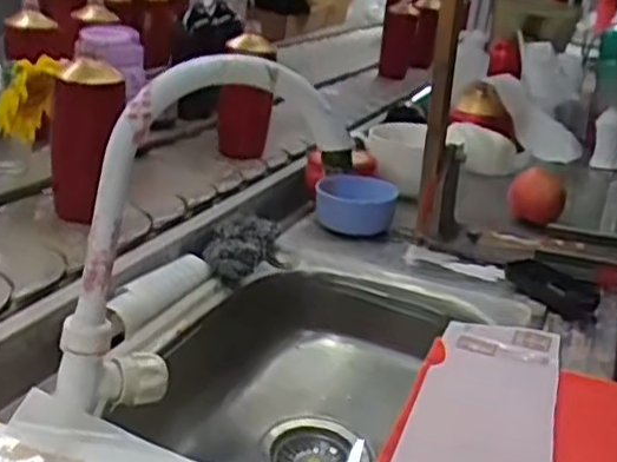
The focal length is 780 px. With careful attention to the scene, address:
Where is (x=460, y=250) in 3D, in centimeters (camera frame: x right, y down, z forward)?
(19.7, 2.5, 100.8)

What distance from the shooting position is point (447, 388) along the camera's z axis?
0.71m

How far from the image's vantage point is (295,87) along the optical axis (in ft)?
1.81

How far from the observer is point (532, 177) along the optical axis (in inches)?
47.16

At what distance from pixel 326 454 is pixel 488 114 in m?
1.05

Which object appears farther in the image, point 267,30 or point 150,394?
point 267,30

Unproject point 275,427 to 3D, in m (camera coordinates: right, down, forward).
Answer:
(-0.032, 0.187, 0.739)

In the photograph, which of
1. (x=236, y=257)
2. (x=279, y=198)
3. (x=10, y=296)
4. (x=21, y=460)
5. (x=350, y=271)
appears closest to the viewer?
(x=21, y=460)

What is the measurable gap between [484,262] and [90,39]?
598 mm

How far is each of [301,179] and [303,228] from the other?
3.85 inches

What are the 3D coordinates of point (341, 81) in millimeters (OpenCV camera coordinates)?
(74, -335, 1742)

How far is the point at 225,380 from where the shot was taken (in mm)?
844

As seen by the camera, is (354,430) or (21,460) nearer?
(21,460)

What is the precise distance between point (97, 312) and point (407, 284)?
456mm

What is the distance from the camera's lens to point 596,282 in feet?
3.03

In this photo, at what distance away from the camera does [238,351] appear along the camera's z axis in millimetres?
841

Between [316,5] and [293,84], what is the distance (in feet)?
5.97

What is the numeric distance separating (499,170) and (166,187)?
717mm

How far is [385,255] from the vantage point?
3.238ft

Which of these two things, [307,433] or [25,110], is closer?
[307,433]

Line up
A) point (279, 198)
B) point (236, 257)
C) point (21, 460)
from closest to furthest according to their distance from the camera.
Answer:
point (21, 460) → point (236, 257) → point (279, 198)

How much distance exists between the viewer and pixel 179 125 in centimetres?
124.6

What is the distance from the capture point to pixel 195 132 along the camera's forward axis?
1.24m
